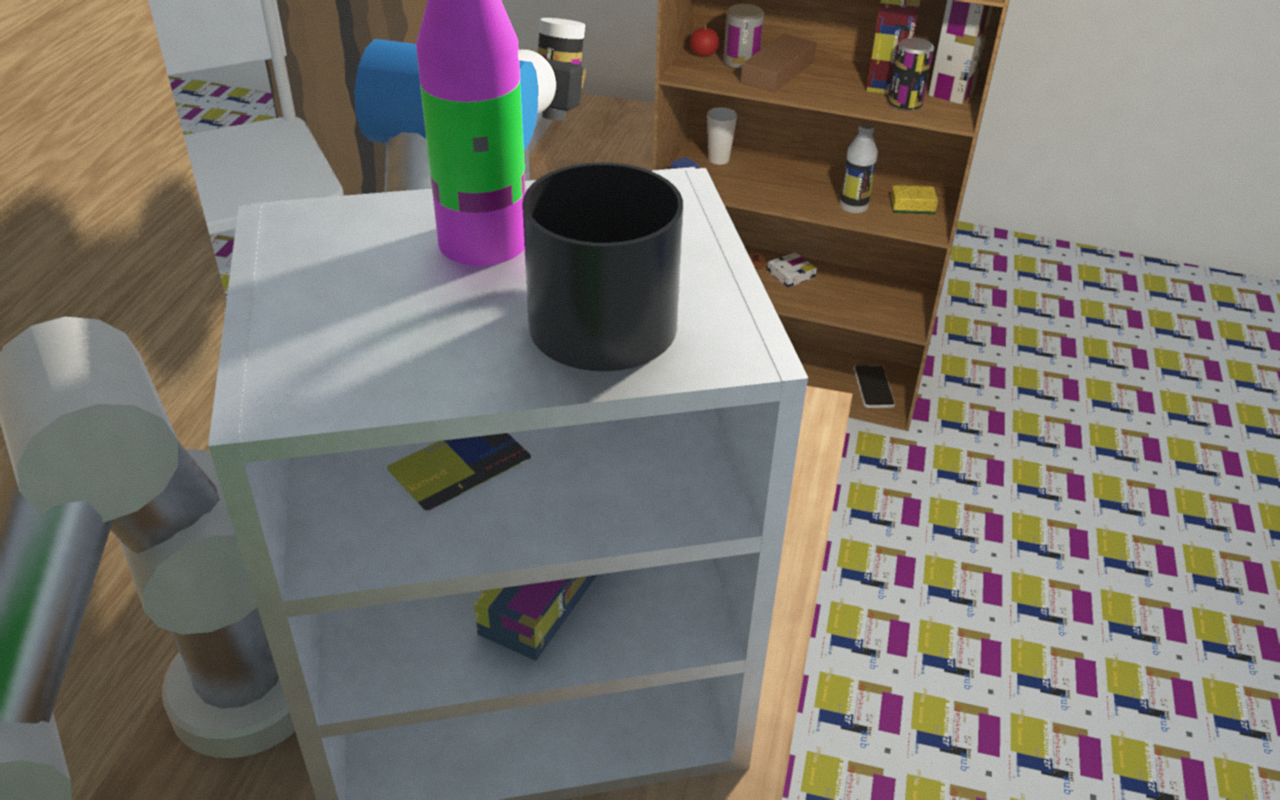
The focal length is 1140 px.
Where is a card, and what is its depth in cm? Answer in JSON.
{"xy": [456, 466], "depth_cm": 79.0}
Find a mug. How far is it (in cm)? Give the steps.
Pixel: (602, 282)
Endpoints: (603, 162), (603, 370)
Apparent span = 370 - 162 = 208 px
Physical span ≈ 12.5 cm
Depth = focal length · physical span / apparent span = 1140 · 12.5 / 208 = 68.5 cm
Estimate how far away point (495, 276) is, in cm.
73.7
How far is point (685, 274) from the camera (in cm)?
74.3
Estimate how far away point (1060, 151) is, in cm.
309.2
